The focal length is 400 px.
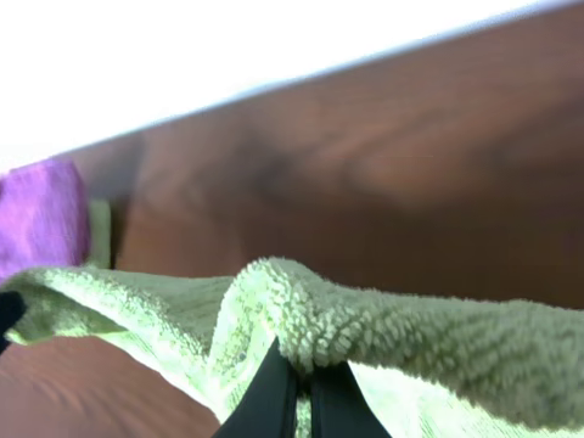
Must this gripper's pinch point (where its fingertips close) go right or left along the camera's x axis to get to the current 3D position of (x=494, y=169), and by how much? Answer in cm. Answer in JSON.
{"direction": "right", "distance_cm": 12.8}

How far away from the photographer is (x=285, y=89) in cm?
39.1

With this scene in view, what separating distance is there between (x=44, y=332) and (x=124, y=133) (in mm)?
400

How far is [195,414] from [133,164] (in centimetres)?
32.7

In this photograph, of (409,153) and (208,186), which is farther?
(208,186)

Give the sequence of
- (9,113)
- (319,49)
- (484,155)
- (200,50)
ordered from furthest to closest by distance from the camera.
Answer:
(9,113) → (200,50) → (319,49) → (484,155)

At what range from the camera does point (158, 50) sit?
39.5 cm

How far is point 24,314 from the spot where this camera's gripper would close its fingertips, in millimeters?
202

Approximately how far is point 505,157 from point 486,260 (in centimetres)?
6.8

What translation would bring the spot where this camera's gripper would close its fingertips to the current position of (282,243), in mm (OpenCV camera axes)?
(-10, -13, 242)

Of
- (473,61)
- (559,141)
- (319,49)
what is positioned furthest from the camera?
(319,49)

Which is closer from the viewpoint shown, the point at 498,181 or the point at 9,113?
the point at 498,181

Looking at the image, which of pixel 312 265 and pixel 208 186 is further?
pixel 208 186

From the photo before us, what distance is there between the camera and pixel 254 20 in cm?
33.8

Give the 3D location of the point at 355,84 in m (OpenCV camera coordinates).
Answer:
(0.055, -0.116, 0.339)

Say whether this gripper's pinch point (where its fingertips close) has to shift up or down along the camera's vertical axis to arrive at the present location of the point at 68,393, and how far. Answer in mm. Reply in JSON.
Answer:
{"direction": "down", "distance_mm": 171}

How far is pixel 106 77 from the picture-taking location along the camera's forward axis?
46.4 cm

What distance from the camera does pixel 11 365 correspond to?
574 millimetres

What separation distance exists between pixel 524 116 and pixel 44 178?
1.547 ft

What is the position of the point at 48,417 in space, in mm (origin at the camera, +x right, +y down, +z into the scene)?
(-294, 240, 480)

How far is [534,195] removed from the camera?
0.232m

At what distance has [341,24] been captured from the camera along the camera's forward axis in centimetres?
32.9

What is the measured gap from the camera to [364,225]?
0.295 metres

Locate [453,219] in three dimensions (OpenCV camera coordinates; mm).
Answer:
(106, 0, 257)

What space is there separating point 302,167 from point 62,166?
286mm

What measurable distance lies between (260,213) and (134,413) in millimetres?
235

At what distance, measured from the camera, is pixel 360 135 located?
0.321 m
